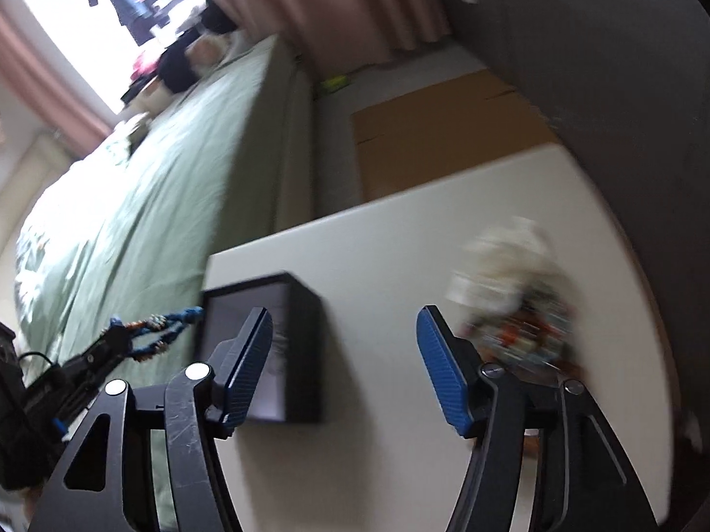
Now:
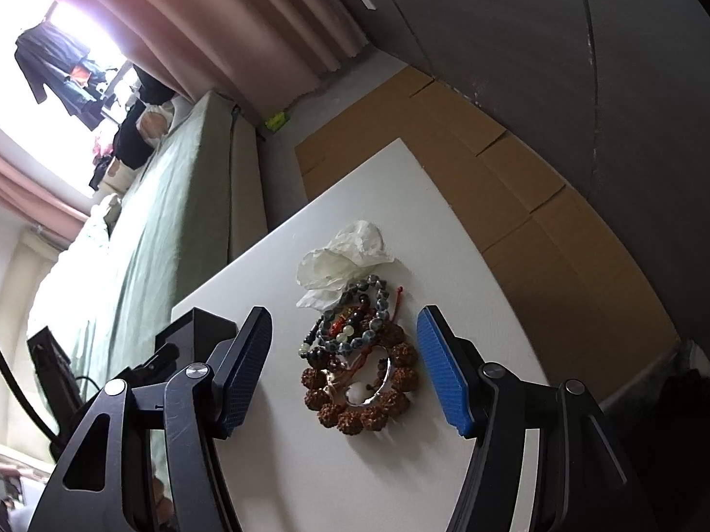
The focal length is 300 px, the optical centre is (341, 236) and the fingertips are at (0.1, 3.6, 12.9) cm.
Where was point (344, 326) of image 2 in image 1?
[517, 336]
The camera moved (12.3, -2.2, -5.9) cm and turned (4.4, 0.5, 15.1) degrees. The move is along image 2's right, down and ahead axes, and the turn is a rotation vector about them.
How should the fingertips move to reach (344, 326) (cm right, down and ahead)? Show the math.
In image 1: (517, 336)
Lens distortion: too large to triangulate
Depth by eye ≈ 21.7 cm
Right of the camera ≈ 0.3 cm
Down from the camera ≈ 6.7 cm
From the fingertips = (right, down, depth) - fingertips = (0.3, 6.7, 21.7) - (0.1, 3.6, 12.9) = (0.2, 3.1, 8.8) cm
Between the fingers? no
